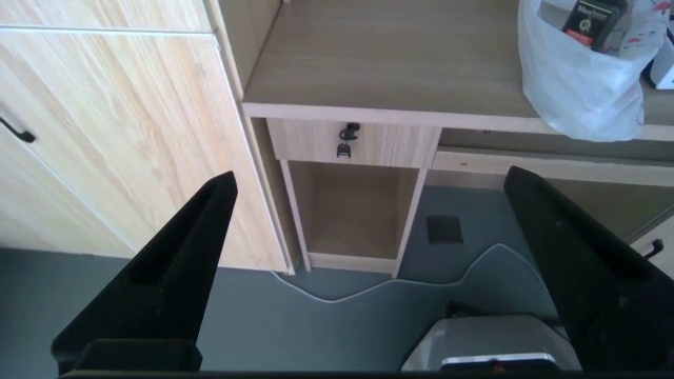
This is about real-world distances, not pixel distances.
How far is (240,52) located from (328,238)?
62.6 centimetres

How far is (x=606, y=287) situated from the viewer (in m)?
0.082

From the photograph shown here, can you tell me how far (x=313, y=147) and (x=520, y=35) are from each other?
0.373 meters

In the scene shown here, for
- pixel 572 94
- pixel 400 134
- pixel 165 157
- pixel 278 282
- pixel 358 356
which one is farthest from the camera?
pixel 278 282

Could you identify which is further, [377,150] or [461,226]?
[461,226]

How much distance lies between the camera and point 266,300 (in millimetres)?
1051

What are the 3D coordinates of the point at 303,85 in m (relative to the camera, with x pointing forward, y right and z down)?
(0.553, -0.047, -0.179)

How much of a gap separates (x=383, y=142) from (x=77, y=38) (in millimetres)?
465

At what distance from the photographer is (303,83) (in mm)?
557

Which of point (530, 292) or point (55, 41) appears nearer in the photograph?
point (55, 41)

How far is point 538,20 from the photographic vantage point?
48.1 centimetres

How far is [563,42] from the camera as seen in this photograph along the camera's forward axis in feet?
1.469

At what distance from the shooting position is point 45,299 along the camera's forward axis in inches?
41.72

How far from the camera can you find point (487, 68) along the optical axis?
581mm

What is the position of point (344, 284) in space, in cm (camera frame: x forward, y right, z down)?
(107.3, 3.6, 27.1)

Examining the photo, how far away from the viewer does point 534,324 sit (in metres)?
0.768

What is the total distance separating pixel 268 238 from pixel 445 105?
1.751ft

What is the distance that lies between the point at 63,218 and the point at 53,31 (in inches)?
22.66

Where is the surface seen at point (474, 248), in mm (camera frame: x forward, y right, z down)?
(1126, 461, 168)

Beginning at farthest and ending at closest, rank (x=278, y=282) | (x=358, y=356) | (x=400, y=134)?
1. (x=278, y=282)
2. (x=358, y=356)
3. (x=400, y=134)

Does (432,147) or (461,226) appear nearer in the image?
(432,147)

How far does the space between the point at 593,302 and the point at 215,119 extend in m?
0.561

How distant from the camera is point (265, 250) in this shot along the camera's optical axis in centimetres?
91.6
